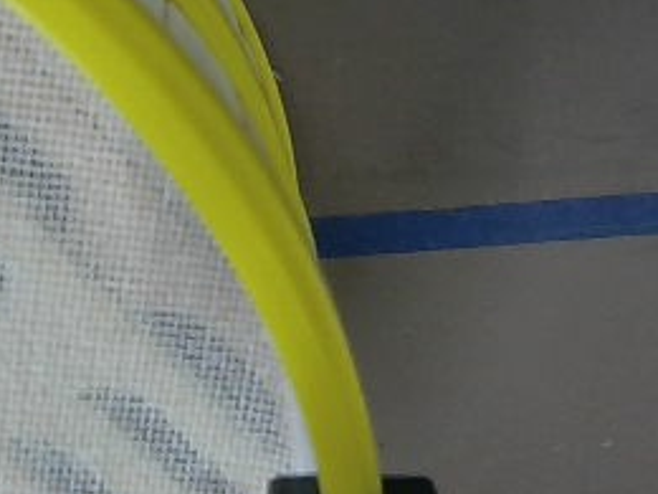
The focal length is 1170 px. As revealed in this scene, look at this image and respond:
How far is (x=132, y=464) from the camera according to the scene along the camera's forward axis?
178 millimetres

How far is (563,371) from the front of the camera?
0.280 meters

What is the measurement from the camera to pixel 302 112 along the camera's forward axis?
24.9 centimetres

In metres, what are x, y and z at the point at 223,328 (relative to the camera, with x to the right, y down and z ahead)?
(-0.015, 0.011, 0.165)

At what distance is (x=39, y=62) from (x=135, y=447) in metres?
0.061

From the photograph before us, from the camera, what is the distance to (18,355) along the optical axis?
17.2cm

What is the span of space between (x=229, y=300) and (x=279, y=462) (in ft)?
0.086

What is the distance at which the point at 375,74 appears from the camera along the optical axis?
0.813ft

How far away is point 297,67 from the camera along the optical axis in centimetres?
24.5

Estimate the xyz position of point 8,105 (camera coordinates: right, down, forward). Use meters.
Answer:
(-0.043, -0.019, 0.153)

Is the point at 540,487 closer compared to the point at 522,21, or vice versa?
the point at 522,21

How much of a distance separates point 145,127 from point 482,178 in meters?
0.145

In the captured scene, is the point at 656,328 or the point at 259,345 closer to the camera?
the point at 259,345

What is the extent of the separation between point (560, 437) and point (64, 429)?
0.145 meters

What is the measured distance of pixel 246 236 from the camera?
0.130m

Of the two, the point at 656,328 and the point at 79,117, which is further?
the point at 656,328

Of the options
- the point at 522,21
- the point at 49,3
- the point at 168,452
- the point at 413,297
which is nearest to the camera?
the point at 49,3

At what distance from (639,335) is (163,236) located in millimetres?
152

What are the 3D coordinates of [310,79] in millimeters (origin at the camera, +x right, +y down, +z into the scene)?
(-4, -35, 246)

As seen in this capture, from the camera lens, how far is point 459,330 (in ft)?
0.894

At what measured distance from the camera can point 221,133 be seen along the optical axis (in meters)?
0.127

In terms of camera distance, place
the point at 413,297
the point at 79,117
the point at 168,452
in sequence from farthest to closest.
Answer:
the point at 413,297 > the point at 168,452 > the point at 79,117

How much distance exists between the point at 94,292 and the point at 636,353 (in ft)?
0.510
